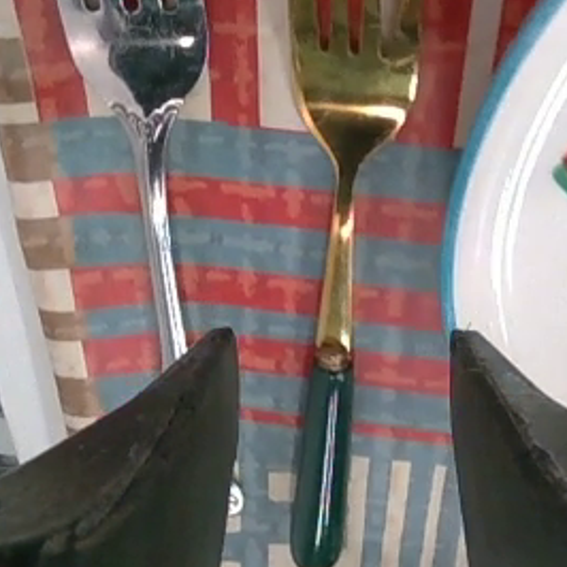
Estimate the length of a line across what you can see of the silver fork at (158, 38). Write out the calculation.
Physical size: about 2.6 cm
Endpoints: (77, 65), (205, 24)
Size in pixels = sqrt((205 - 77)^2 + (65 - 24)^2) = 134 px
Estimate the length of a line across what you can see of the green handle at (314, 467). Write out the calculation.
Physical size: about 1.4 cm
Endpoints: (296, 466), (349, 470)
Size in pixels = sqrt((349 - 296)^2 + (470 - 466)^2) = 53 px
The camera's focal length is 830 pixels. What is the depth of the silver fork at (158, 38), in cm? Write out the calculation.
Depth = focal length * physical size / size in pixels = 830 * 2.6 / 134 = 16.1 cm
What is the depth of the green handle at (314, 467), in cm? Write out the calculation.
Depth = focal length * physical size / size in pixels = 830 * 1.4 / 53 = 21.9 cm
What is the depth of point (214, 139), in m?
0.171
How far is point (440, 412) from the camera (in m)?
0.212
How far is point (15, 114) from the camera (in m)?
0.163
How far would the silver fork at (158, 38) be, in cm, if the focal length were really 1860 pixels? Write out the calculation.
Depth = focal length * physical size / size in pixels = 1860 * 2.6 / 134 = 36.1 cm
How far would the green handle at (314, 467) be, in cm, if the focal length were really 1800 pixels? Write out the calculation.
Depth = focal length * physical size / size in pixels = 1800 * 1.4 / 53 = 47.5 cm
